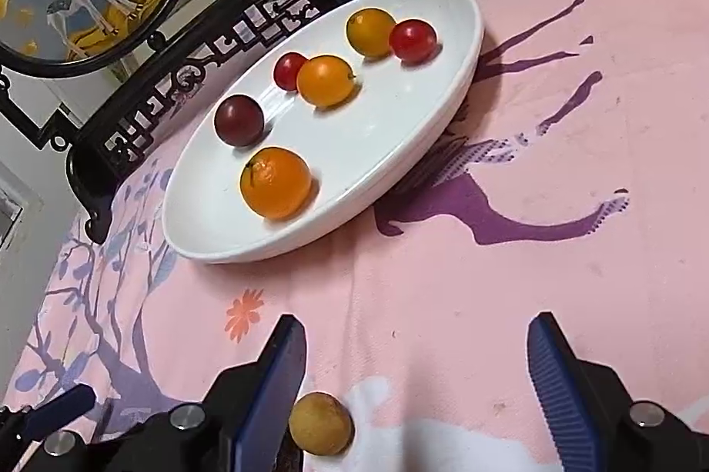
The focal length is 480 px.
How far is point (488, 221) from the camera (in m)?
0.208
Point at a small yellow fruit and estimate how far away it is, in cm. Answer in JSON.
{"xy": [321, 428], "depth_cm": 16.2}
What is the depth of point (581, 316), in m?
0.160
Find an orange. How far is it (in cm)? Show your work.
Position in the image: (274, 182)
Endpoints: (250, 207), (300, 157)
Size in pixels = √((300 - 250)² + (207 - 157)²) = 71 px
Actual size ≈ 4.0 cm
Distance from the camera = focal length × actual size / size in pixels = 480 × 4.0 / 71 = 27.0 cm
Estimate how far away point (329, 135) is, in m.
0.309
